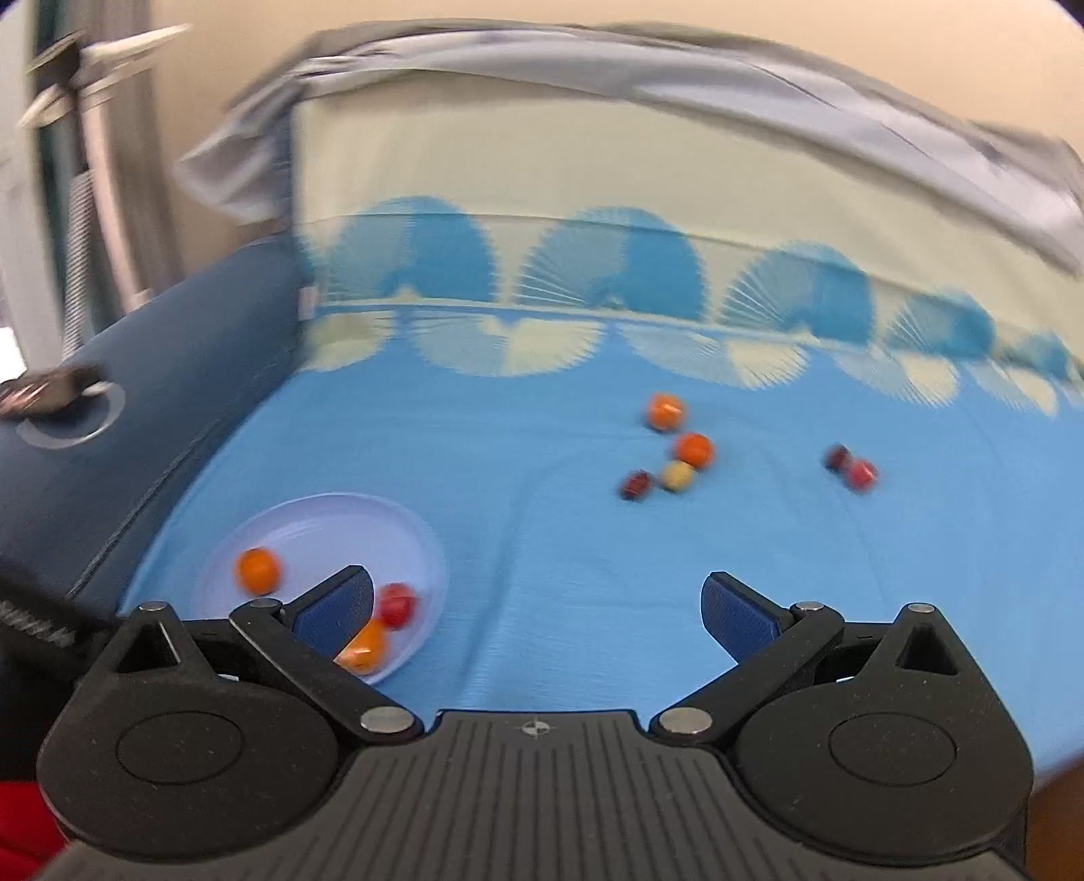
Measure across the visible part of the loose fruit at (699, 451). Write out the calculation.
True size ≈ 4.1 cm
Edges: (675, 439), (713, 459)
Apparent size = √((713 - 675)² + (459 - 439)²) = 43 px
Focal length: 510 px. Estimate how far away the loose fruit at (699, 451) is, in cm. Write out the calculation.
Distance from the camera = focal length × true size / apparent size = 510 × 4.1 / 43 = 48.6 cm
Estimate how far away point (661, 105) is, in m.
0.558
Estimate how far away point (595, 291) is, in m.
0.693
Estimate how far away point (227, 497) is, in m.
0.429
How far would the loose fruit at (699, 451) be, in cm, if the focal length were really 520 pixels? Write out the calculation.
Distance from the camera = focal length × true size / apparent size = 520 × 4.1 / 43 = 49.6 cm
